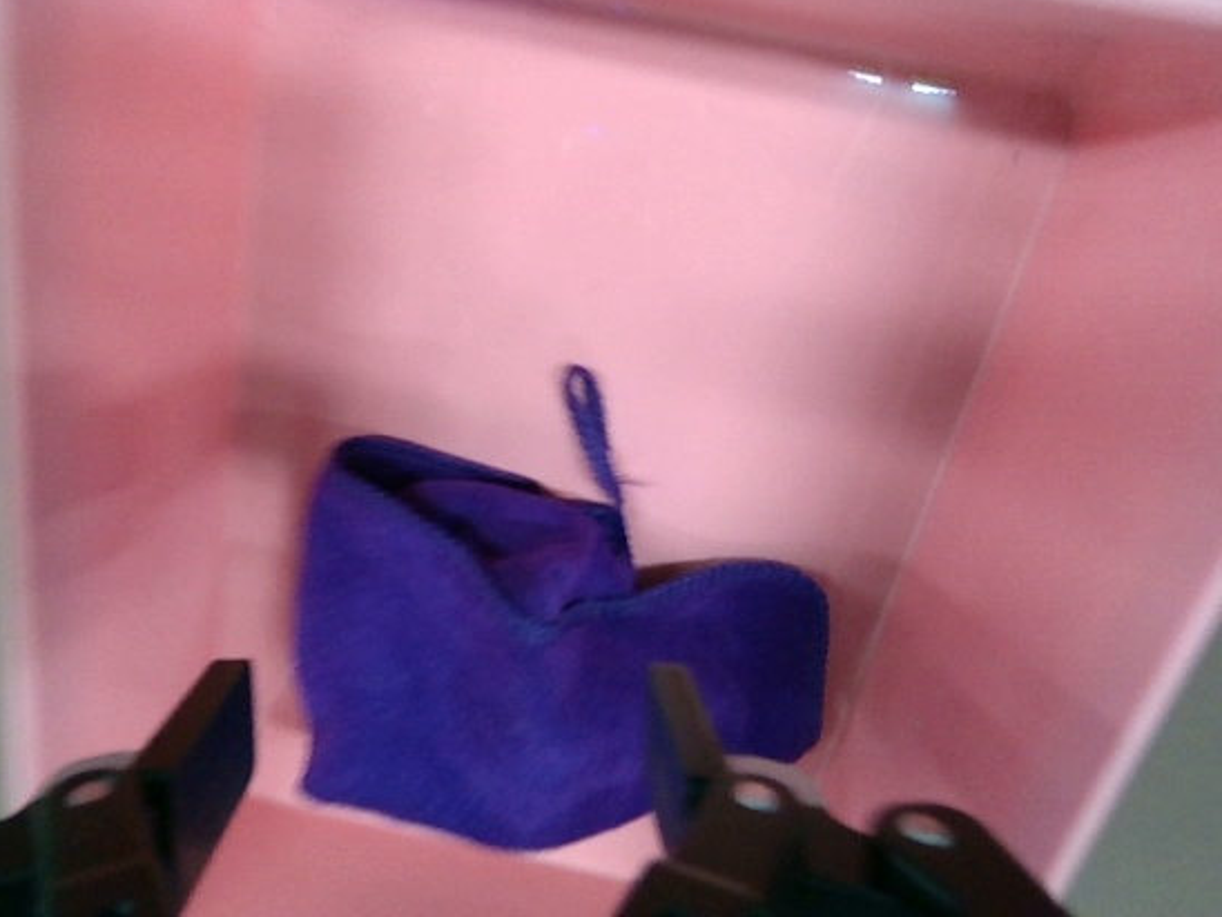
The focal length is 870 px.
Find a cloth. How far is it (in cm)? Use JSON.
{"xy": [531, 661], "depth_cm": 24.4}
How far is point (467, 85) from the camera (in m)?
0.237
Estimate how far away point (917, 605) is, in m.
0.266
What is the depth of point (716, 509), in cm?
27.5
